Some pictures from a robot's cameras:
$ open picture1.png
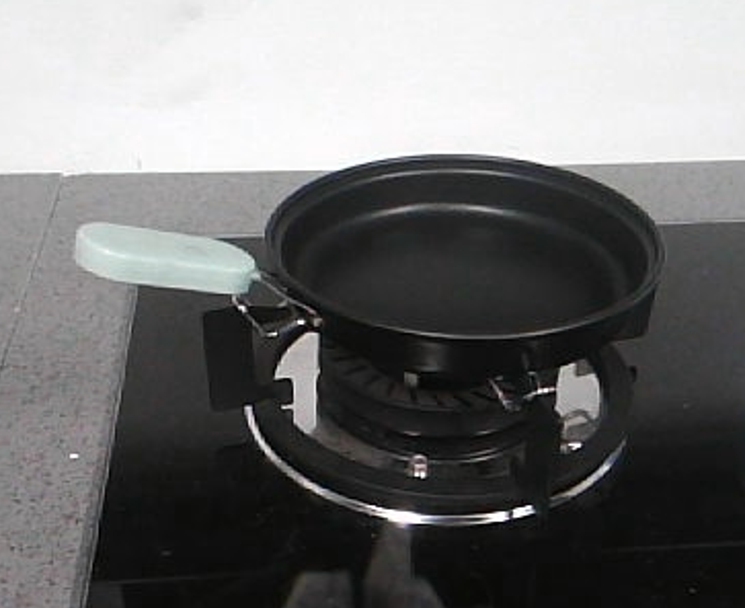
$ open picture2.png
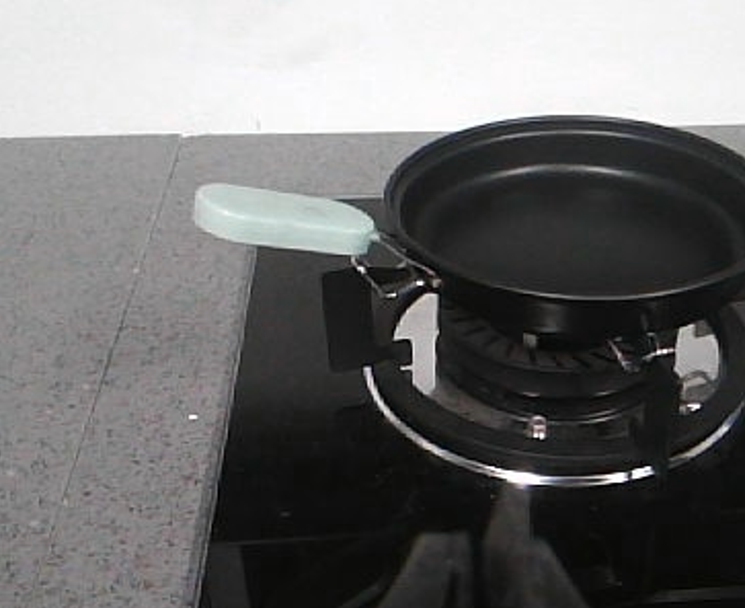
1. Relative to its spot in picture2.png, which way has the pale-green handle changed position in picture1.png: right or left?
left
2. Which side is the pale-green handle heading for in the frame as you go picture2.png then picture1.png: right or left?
left
